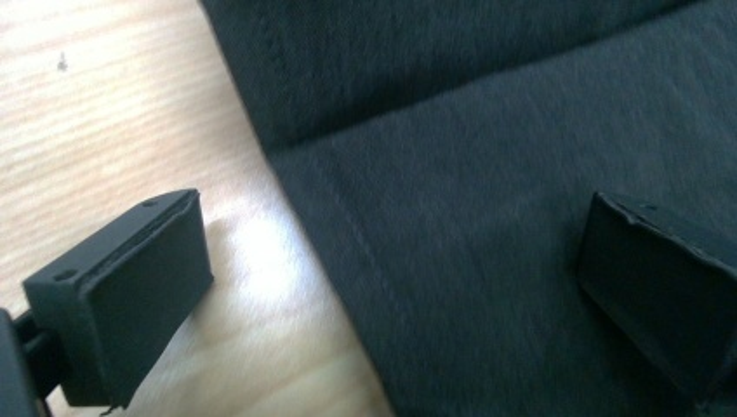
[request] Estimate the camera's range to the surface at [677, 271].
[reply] 0.066 m.
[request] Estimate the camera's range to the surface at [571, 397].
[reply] 0.082 m.
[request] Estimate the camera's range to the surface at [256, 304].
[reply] 0.095 m.
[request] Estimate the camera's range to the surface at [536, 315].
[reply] 0.087 m.
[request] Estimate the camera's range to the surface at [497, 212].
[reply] 0.094 m.
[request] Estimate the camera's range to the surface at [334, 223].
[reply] 0.091 m.
